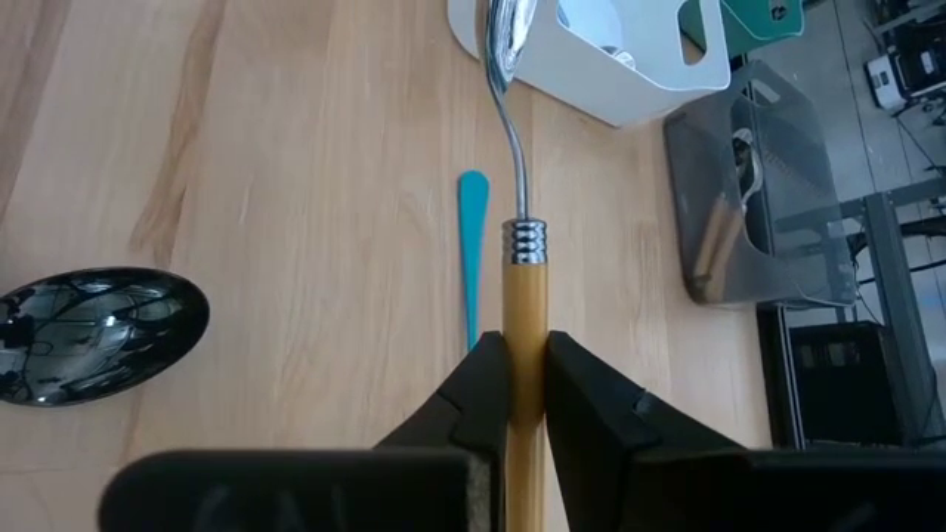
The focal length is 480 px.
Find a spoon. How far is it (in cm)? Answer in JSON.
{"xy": [99, 325], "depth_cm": 14.4}
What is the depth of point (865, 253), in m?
2.388
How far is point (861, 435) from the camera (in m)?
1.944
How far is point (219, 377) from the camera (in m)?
0.179
